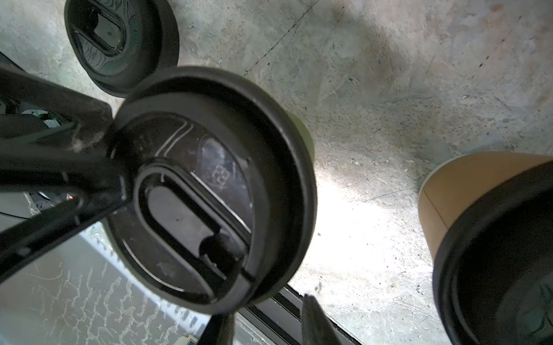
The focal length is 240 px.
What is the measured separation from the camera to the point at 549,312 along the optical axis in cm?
6.9

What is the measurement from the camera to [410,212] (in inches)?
6.81

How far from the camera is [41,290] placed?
1.086 feet

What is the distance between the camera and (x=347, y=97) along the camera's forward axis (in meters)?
0.168

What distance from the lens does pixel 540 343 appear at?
0.071 m

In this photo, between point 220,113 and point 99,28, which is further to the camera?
point 99,28

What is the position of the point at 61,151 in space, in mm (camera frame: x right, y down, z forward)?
(-62, -6, 67)

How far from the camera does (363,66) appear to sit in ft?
0.530

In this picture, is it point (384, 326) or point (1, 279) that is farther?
point (384, 326)

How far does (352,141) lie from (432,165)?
53mm

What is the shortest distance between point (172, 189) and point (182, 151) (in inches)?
0.49

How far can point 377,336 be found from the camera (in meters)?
0.201

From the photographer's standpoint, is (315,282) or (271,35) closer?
(271,35)

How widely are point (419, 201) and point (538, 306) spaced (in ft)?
0.301

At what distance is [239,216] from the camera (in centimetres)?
7.2

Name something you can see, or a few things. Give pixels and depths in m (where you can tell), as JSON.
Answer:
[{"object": "brown cup", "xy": [469, 192]}, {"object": "loose black lid", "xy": [121, 32], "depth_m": 0.174}]

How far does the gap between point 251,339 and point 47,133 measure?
0.759 feet

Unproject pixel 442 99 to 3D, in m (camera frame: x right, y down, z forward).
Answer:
(0.104, -0.043, 0.153)
